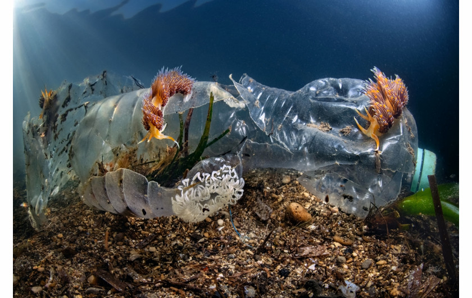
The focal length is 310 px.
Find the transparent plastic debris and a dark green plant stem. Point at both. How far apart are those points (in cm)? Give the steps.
Transparent plastic debris: at (223, 162), depth: about 20.7 cm
Dark green plant stem: at (442, 231), depth: about 17.5 cm
Gap in the image plane: about 12.9 cm
Depth gap = 20.7 - 17.5 = 3.2 cm
Straight-line distance = sqrt(gap in the image plane^2 + depth gap^2) = sqrt(12.9^2 + 3.2^2) = 13.3 cm
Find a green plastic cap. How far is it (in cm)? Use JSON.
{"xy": [423, 169], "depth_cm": 20.6}
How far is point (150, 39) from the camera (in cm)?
21.9
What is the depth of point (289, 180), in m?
0.217
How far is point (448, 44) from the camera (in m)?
0.185
